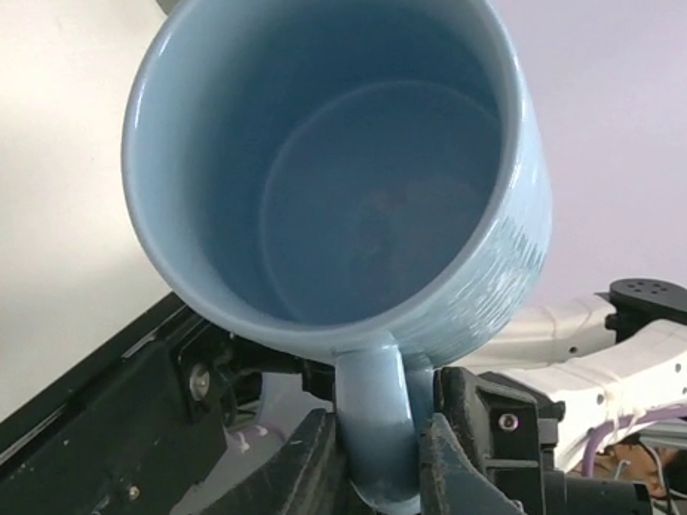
**Which is nearer to the camera, would you say: the blue mug at <337, 177> or the blue handle at <371, 392>?**
the blue handle

**Roughly how long would you say the blue handle at <371, 392> is? No need to be exact.**
approximately 0.04 meters

**Confirm or deny: the blue handle at <371, 392> is wider than 0.03 meters. Answer yes or no.**
no

